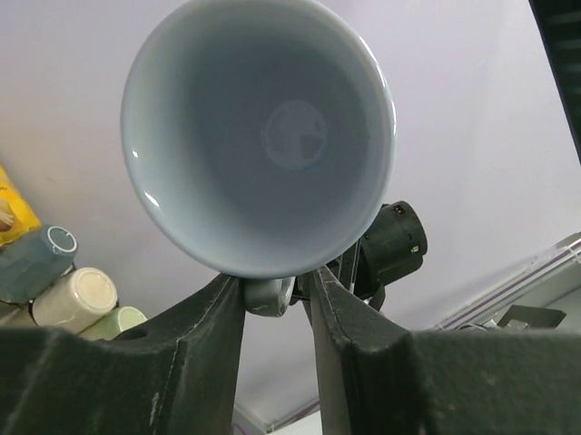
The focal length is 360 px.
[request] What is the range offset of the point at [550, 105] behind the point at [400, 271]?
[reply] Roughly 32.6 cm.
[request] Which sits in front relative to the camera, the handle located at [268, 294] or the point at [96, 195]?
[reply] The handle located at [268, 294].
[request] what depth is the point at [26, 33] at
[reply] Roughly 56.2 cm.
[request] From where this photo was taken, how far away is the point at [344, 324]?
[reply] Roughly 8.0 cm.
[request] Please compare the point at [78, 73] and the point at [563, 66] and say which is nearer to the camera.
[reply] The point at [78, 73].
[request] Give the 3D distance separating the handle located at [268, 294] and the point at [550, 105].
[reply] Roughly 76.5 cm.
